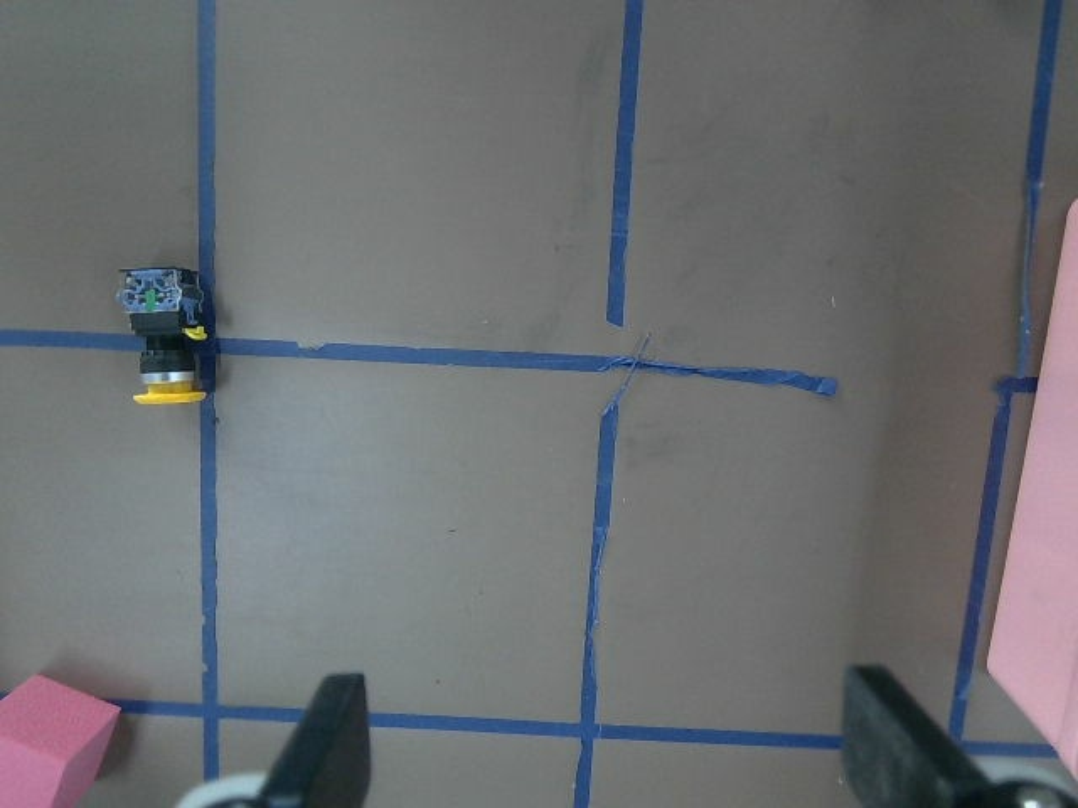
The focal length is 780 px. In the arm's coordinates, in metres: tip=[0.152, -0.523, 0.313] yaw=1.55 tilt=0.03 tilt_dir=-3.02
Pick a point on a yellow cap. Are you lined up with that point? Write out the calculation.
Yellow cap: pixel (162, 391)
Where the gripper would land: (569, 461)
Error right in the image ≈ -0.230 m
Error up in the image ≈ 0.048 m
Image right, in the arm's axes = (cos(yaw), sin(yaw)) = (cos(1.55), sin(1.55)) = (0.021, 1.000)
Image up, in the arm's axes = (-sin(yaw), cos(yaw)) = (-1.000, 0.021)
Move = error right × image right + error up × image up = -0.230 × (0.021, 1.000) + 0.048 × (-1.000, 0.021) = (-0.053, -0.229) m
Goal = tip + move = (0.152, -0.523) + (-0.053, -0.229) = (0.099, -0.752) m
Distance to move = √((-0.053)² + (-0.229)²) = 0.235 m
Lined up (within 0.02 m)? 0.235 ≥ 0.02, so no
